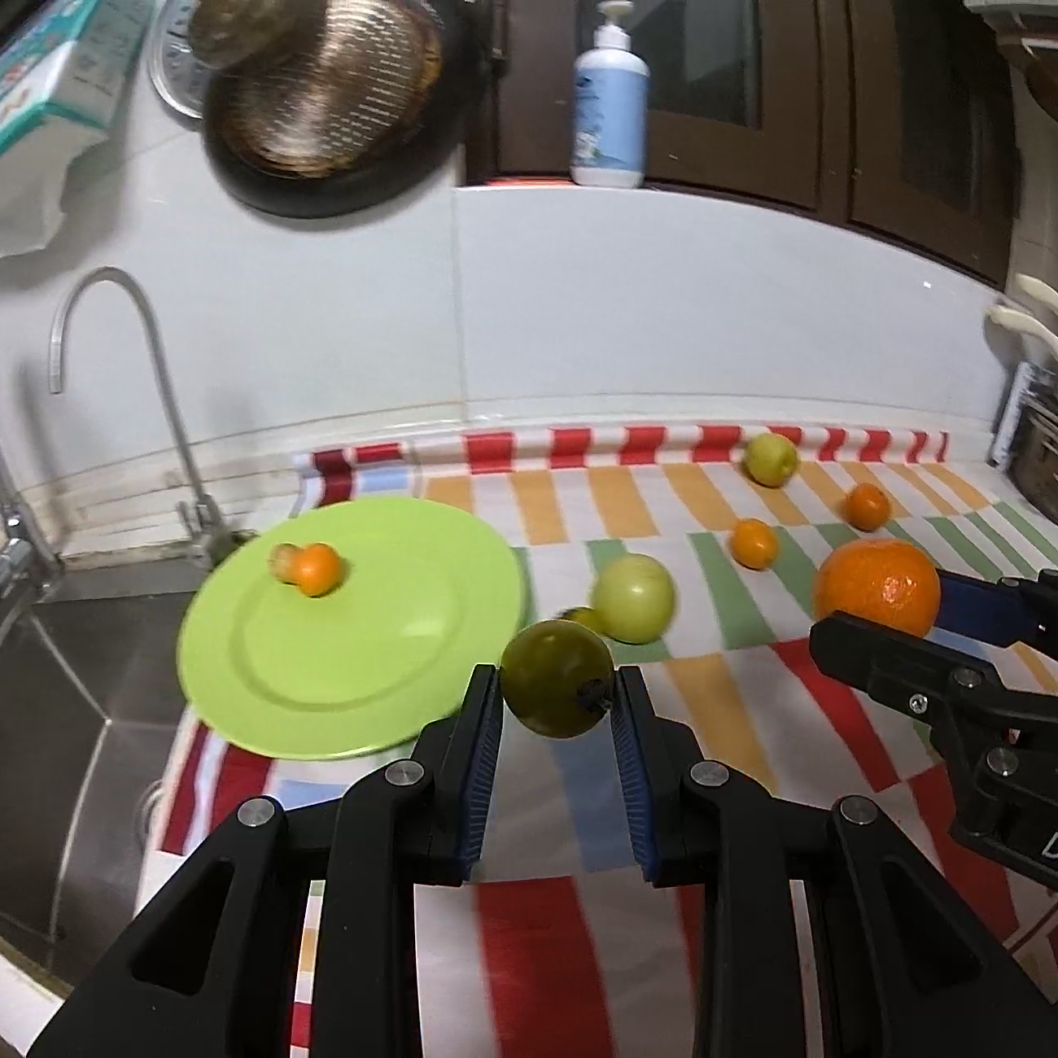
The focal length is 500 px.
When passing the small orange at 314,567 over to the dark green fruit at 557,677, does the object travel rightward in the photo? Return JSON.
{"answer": "yes"}
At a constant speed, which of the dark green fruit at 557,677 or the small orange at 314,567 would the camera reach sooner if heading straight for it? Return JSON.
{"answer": "the dark green fruit"}
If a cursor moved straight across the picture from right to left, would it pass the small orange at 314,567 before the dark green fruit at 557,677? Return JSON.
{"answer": "no"}
